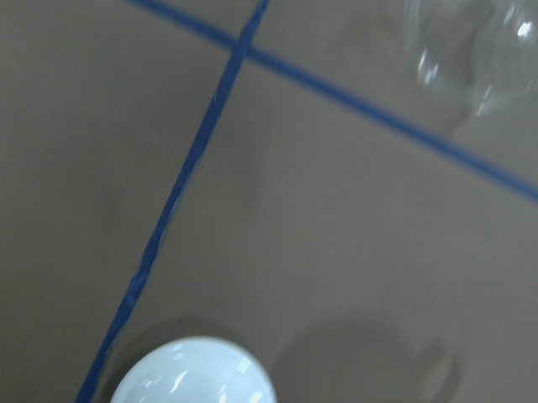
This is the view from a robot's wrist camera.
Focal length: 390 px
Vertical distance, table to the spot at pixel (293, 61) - 0mm
